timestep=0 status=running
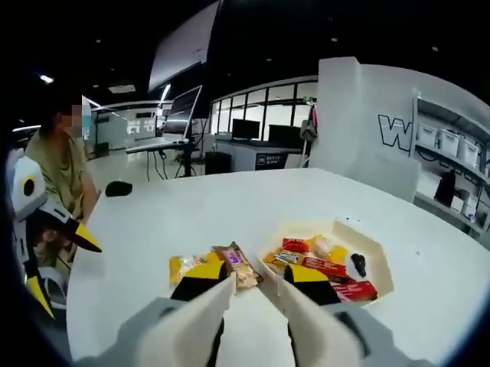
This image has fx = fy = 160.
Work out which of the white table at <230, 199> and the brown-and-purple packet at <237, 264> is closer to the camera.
brown-and-purple packet

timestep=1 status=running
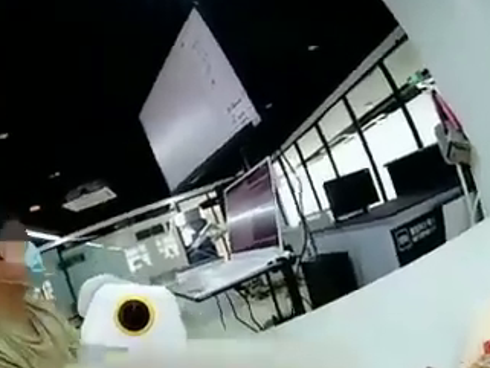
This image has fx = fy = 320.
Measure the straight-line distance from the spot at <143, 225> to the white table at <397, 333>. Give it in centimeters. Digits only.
444.6

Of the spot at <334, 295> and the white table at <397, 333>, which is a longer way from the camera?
spot at <334, 295>

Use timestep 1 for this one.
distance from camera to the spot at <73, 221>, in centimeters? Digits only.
443.2

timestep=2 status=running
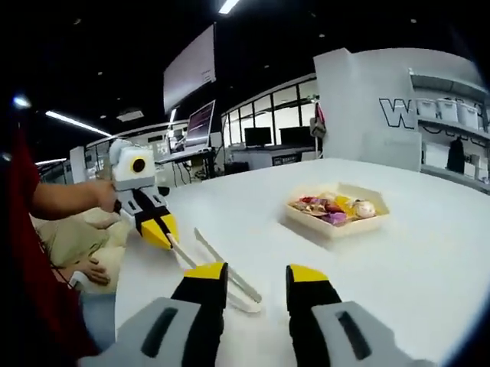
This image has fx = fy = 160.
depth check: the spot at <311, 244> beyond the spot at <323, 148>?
no

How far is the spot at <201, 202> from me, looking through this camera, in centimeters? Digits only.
41.2

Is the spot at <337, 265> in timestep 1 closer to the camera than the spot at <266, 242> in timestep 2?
no

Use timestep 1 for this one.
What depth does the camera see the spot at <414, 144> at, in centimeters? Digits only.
336.5

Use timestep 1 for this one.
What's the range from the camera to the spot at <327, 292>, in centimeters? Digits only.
254.5

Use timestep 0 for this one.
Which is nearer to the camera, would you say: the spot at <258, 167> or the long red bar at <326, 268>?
long red bar at <326, 268>

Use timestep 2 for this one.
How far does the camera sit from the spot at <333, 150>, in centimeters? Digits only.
231.9

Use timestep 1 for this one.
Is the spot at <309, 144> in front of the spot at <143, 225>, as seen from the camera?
no

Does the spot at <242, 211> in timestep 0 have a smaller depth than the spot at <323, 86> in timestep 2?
yes

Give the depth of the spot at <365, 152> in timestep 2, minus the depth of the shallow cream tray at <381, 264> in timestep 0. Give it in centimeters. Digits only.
176.4

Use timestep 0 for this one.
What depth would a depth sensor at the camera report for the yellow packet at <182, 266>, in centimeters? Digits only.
17.2

